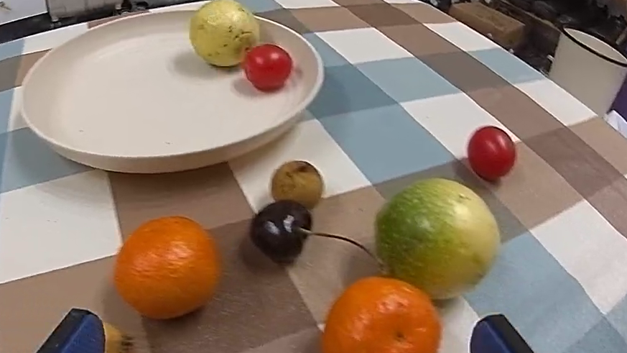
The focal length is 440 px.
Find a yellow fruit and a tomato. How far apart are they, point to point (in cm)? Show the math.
Yellow fruit: pixel (225, 32), depth ≈ 34.6 cm
Tomato: pixel (268, 67), depth ≈ 33.3 cm
Offset in the image plane ≈ 5.0 cm
Depth offset = 34.6 - 33.3 = 1.3 cm
Distance = sqrt(offset in the image plane^2 + depth offset^2) = sqrt(5.0^2 + 1.3^2) = 5.2 cm
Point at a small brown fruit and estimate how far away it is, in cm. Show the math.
Position in the image: (296, 183)
Edges: (272, 176), (324, 190)
Apparent size = sqrt((324 - 272)^2 + (190 - 176)^2) = 54 px
Physical size ≈ 3.0 cm
Depth = focal length * physical size / apparent size = 440 * 3.0 / 54 = 24.4 cm
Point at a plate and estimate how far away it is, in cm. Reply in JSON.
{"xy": [126, 117], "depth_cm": 31.5}
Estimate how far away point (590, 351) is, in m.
0.191
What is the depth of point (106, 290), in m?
0.209
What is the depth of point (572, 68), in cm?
122.1
